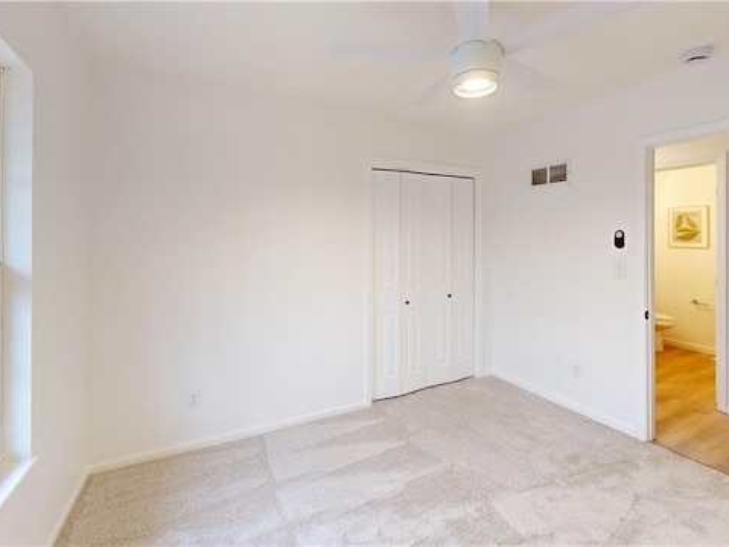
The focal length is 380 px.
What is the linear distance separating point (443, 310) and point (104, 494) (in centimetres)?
280

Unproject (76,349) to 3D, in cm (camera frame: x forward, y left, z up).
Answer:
(209, 154, -41)

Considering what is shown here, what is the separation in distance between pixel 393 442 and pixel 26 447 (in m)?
1.93

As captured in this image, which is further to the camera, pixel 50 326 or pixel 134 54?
pixel 134 54

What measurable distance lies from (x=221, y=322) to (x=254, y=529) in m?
1.28

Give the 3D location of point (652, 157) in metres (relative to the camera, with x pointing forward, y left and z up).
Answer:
(2.60, -1.99, 0.80)

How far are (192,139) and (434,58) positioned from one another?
1.68 m

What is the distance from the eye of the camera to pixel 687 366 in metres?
4.10

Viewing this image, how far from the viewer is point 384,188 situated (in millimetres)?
3287

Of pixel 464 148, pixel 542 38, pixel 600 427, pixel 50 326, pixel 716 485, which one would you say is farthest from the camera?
pixel 464 148

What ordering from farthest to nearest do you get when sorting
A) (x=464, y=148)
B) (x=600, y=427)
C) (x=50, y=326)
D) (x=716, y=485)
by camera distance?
(x=464, y=148) > (x=600, y=427) > (x=716, y=485) > (x=50, y=326)

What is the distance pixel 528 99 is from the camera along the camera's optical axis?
2.82m

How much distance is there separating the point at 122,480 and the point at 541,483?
2.38 meters

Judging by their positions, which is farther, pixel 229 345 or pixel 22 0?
pixel 229 345

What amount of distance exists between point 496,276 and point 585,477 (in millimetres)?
1999

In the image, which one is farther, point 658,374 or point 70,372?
point 658,374

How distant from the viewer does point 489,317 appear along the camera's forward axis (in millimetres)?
3902

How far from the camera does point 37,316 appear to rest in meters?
1.60

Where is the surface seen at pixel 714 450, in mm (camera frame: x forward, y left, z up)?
(2436, -2279, -1146)

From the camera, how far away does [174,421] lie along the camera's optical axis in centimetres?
251

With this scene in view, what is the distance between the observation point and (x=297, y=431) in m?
2.79

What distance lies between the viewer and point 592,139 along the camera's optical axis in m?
2.90

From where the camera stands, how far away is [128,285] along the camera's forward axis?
2.39 meters
